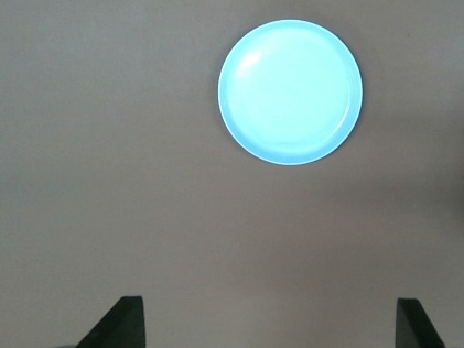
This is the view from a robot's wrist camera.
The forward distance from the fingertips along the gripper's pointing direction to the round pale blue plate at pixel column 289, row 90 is 41.2 cm.
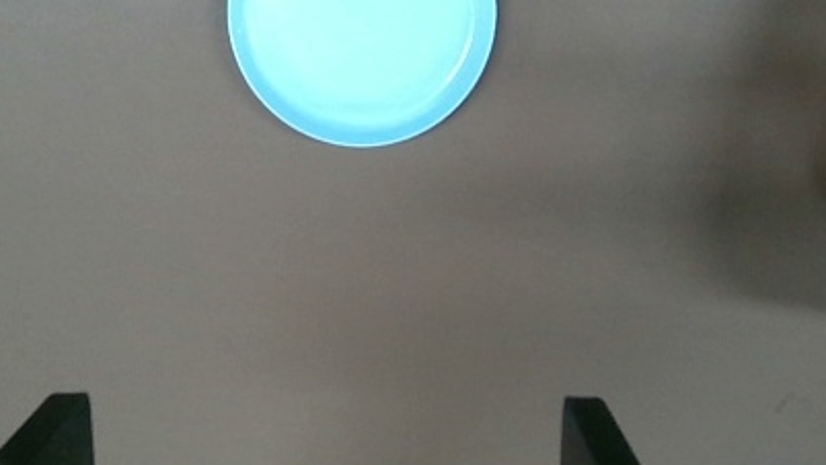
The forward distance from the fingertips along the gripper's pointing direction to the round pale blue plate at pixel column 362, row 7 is 41.1 cm.
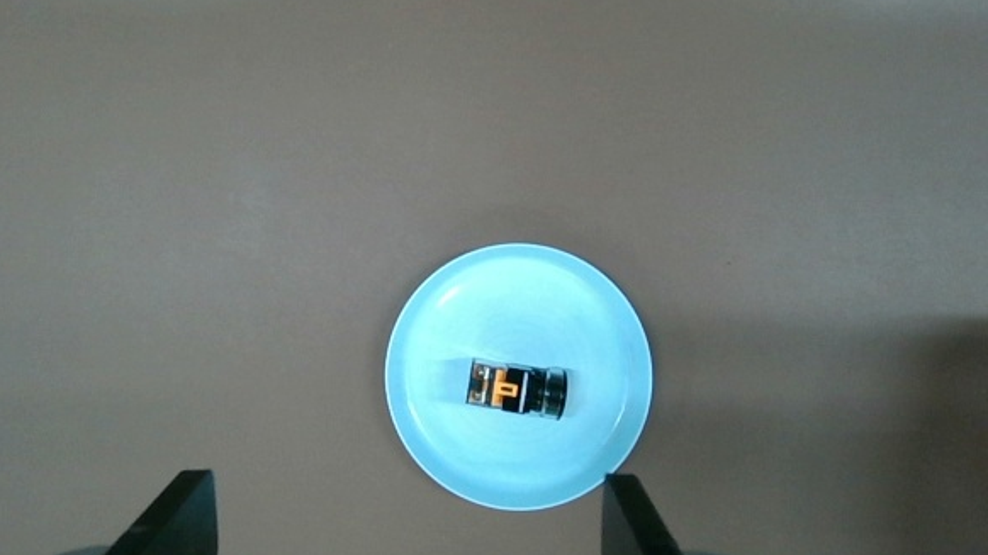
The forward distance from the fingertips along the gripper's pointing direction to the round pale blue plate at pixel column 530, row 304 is 31.2 cm.
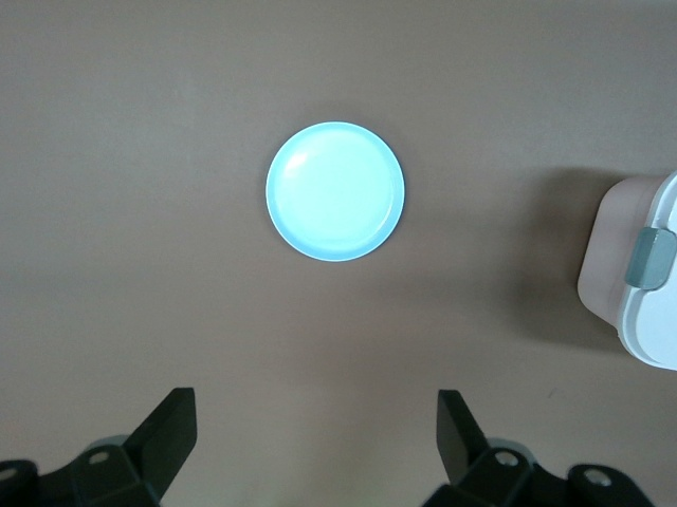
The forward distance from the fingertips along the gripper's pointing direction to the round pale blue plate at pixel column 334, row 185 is 41.0 cm.
